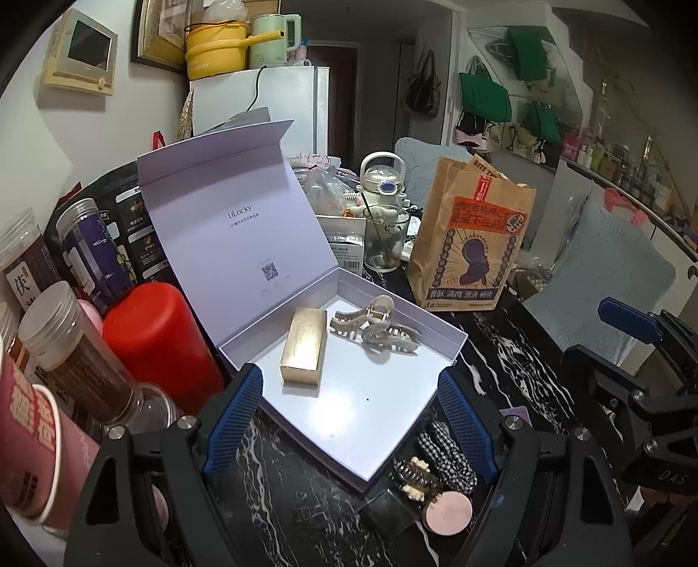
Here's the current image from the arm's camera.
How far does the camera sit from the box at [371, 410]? 0.295 m.
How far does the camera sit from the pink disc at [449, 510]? 0.184 m.
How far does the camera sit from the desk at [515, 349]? 0.370 m.
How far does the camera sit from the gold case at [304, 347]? 0.317 m.
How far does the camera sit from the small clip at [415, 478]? 0.205 m.
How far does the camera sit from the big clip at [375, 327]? 0.352 m.
